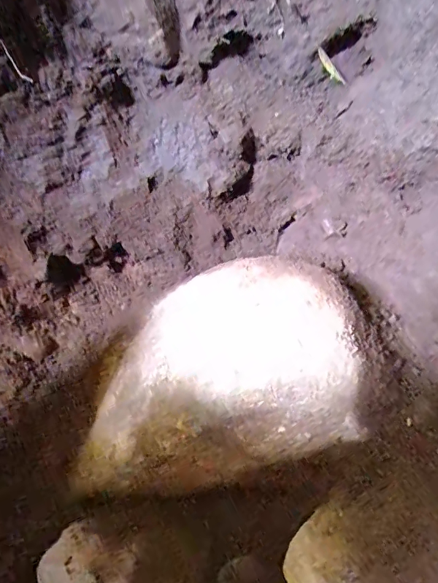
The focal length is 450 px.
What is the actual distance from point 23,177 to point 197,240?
0.710 ft

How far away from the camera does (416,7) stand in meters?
0.423

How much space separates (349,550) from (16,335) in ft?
1.458

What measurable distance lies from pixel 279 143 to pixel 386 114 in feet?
0.376

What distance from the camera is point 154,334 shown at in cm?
49.6

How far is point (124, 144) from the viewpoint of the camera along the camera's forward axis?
0.525 meters

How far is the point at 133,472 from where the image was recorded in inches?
17.71

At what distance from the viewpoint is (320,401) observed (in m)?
0.391

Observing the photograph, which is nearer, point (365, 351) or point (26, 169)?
point (365, 351)

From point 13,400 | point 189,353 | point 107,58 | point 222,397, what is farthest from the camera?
point 13,400

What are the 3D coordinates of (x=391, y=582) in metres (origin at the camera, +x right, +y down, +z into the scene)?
(0.126, 0.214, 0.330)

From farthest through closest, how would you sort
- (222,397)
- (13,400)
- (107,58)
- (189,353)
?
(13,400) → (107,58) → (189,353) → (222,397)

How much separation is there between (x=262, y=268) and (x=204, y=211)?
0.405 feet

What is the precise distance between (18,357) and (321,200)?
0.421 metres

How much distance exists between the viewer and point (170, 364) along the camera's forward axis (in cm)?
44.8

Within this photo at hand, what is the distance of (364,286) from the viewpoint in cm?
53.0

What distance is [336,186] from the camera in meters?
0.511

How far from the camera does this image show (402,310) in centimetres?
50.2

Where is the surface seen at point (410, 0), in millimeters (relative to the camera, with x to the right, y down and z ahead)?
(182, -277, 427)

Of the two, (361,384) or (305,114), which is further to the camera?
(305,114)

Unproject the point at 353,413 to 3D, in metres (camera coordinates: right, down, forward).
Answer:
(0.120, 0.108, 0.400)

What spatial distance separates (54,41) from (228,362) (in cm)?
34.9

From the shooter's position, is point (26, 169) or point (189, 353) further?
point (26, 169)
